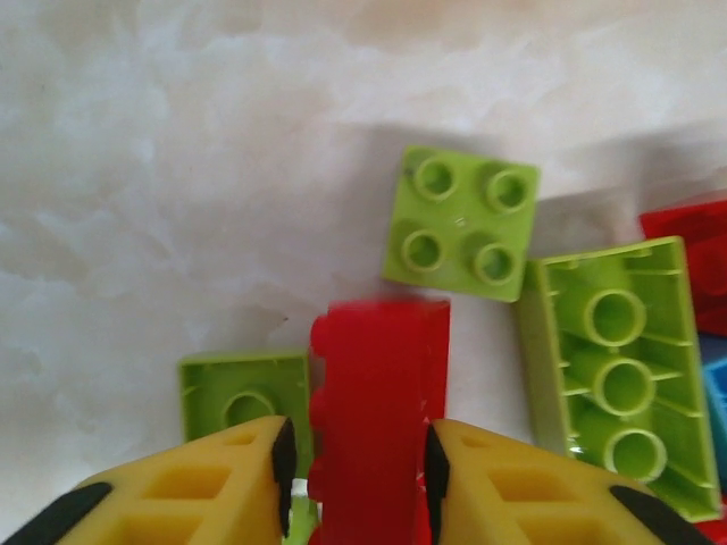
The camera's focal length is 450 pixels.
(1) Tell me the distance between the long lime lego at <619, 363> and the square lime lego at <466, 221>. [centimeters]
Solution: The actual distance between the long lime lego at <619, 363> and the square lime lego at <466, 221> is close to 5.0 centimeters.
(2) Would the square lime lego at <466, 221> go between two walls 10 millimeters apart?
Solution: No.
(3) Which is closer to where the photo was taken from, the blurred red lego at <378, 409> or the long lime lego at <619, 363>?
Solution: Looking at the blurred red lego at <378, 409> and the long lime lego at <619, 363>, what sits nearer the lens is the blurred red lego.
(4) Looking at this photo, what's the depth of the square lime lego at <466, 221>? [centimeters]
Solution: Measured from the camera, the square lime lego at <466, 221> is 10.0 centimeters away.
